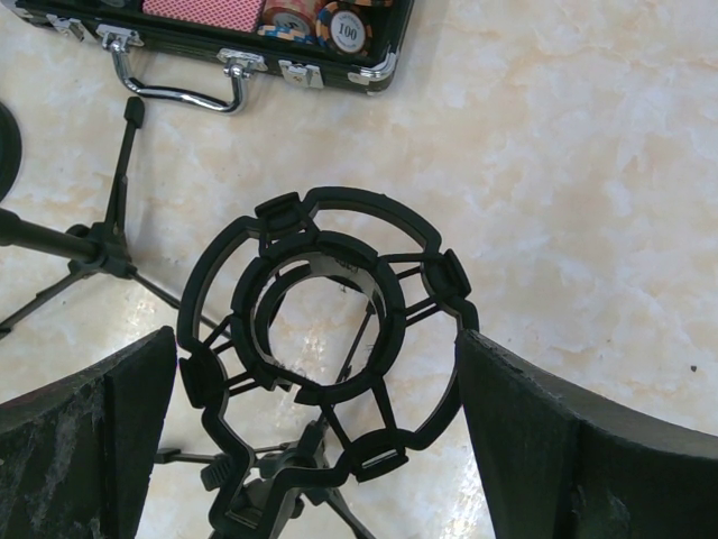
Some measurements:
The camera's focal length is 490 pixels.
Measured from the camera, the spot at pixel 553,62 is 0.345 m away.
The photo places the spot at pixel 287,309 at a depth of 0.334 m.
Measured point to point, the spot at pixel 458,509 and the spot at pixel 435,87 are 0.284 m apart.
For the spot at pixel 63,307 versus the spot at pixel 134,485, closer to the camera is the spot at pixel 134,485.
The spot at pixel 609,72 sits 0.342 m from the camera.
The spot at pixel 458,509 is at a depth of 0.311 m.
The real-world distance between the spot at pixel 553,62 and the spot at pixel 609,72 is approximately 0.038 m.
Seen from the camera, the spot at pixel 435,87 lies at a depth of 0.348 m.
